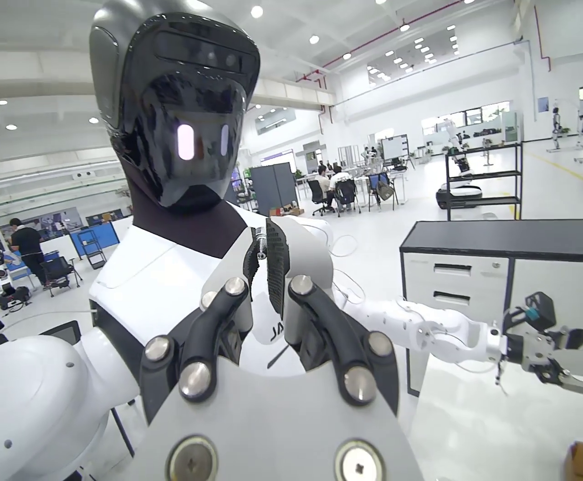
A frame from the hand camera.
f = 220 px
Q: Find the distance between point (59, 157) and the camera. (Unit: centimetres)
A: 472 centimetres.
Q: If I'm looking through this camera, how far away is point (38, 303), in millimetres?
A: 3590 millimetres.
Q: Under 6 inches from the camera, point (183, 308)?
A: No.
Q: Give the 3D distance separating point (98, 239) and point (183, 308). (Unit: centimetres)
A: 572 centimetres.
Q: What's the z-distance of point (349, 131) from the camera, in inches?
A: 261 inches.
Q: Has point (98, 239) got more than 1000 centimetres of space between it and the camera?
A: No.
